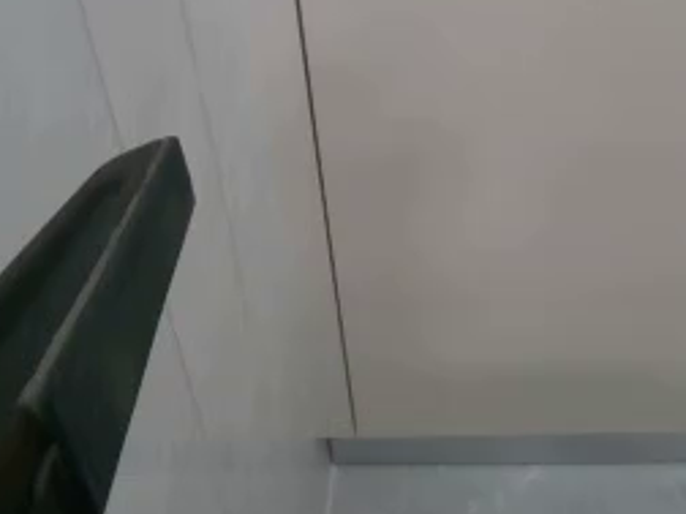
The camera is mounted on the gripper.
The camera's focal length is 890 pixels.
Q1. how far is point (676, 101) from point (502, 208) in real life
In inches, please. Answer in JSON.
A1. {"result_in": 6}

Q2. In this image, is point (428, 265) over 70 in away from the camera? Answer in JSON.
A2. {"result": false}

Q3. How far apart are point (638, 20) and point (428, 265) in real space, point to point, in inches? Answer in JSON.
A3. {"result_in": 11}

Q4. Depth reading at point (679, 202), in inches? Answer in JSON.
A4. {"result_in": 27}

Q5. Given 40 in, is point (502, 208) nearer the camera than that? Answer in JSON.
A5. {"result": true}

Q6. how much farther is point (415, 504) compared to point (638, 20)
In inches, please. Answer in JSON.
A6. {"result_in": 10}

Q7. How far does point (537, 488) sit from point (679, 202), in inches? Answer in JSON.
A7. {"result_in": 12}

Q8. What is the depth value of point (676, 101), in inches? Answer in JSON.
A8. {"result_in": 25}

